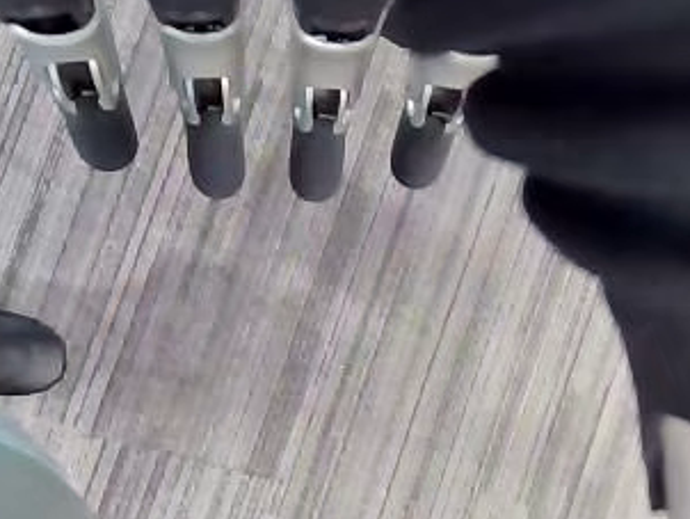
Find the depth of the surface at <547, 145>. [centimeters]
7.2 centimeters
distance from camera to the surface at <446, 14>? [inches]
2.8 inches
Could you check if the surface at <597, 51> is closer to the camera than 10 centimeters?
yes
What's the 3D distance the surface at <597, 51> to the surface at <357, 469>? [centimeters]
69.5 centimeters
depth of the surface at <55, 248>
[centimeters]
59.5 centimeters
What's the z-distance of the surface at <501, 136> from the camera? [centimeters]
7.8 centimeters
